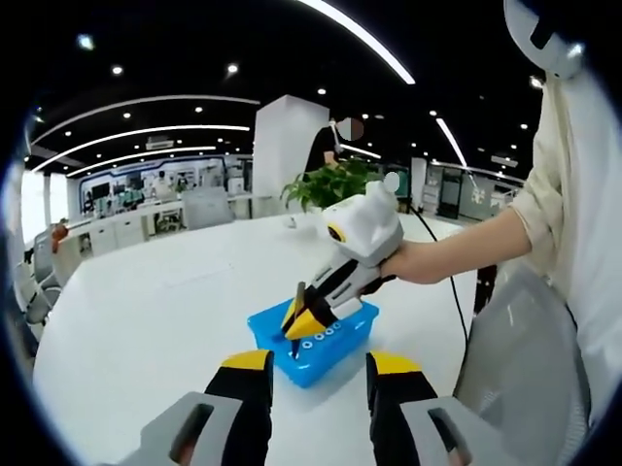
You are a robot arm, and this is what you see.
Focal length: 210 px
Where in the image do you see any container, and how far from the camera (in centimetres)? -> (313, 368), 21 centimetres
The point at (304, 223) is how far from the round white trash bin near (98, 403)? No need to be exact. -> I can't see the round white trash bin here.
I want to know how far the point at (284, 96) is from the camera. No need to be exact. -> The depth of the point at (284, 96) is 251 centimetres.
I need to know: is the point at (176, 351) nearer the camera than the point at (239, 166) is? -> yes
